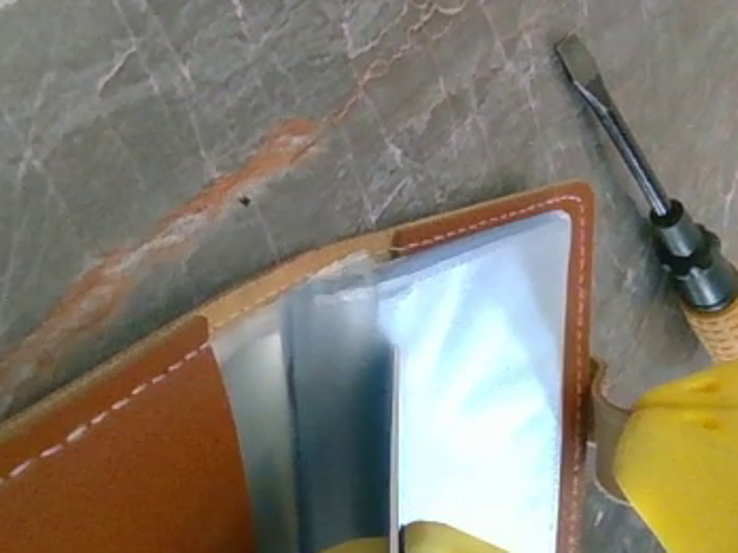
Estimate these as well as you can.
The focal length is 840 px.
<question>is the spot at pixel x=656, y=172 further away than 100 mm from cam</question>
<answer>yes</answer>
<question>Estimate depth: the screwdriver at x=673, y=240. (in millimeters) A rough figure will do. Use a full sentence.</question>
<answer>The screwdriver at x=673, y=240 has a depth from the camera of 209 mm.</answer>
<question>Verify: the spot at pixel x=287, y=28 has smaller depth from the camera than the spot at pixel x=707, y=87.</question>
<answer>yes</answer>
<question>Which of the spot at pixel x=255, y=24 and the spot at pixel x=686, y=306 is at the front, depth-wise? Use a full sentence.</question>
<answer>Between the spot at pixel x=255, y=24 and the spot at pixel x=686, y=306, the lens is nearest to the spot at pixel x=255, y=24.</answer>
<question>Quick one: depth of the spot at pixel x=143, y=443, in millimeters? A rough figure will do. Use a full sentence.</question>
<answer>The camera is separated from the spot at pixel x=143, y=443 by 89 mm.</answer>
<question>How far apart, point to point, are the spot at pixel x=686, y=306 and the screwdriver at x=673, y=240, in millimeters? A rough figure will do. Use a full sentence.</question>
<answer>The estimated distance from the screwdriver at x=673, y=240 to the spot at pixel x=686, y=306 is 34 mm.</answer>
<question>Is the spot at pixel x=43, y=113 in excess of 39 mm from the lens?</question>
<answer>yes</answer>
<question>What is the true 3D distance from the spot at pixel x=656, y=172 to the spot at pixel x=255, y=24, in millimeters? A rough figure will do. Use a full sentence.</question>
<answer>A string stretched from the spot at pixel x=656, y=172 to the spot at pixel x=255, y=24 would measure 143 mm.</answer>
